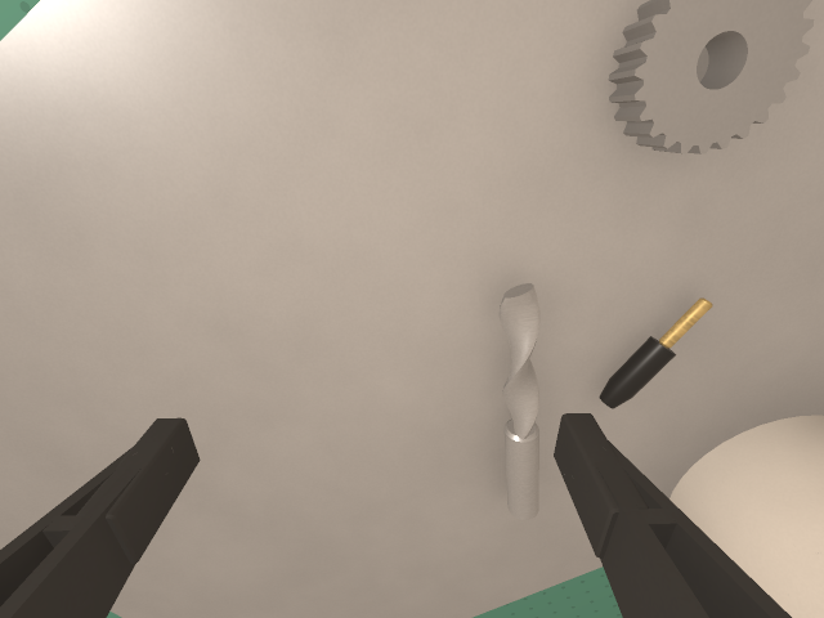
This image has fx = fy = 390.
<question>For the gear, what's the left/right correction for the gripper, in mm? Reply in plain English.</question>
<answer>The lateral offset of the gear from the gripper fingertips is 81 mm to the right.</answer>
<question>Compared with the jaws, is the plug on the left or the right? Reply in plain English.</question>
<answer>Relative to the end effector, the plug falls on the right.</answer>
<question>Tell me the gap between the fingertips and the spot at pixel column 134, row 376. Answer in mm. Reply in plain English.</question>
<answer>The Euclidean distance from the gripper fingertips to the spot at pixel column 134, row 376 is 84 mm.</answer>
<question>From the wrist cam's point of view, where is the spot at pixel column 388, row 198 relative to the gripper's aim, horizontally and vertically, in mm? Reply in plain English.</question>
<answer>Lining the jaws up with the spot at pixel column 388, row 198 requires a translation of 3 mm to the right and 55 mm up.</answer>
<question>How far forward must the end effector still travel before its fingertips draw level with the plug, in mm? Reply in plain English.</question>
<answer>The approach-axis offset between the TCP and the plug is 26 mm.</answer>
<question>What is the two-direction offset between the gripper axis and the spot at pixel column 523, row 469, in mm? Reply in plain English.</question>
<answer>Lining the jaws up with the spot at pixel column 523, row 469 requires a translation of 48 mm to the right and 35 mm down.</answer>
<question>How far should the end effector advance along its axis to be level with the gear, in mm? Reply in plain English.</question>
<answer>The forward offset of the gear from the gripper's fingertips along the tool axis is 26 mm.</answer>
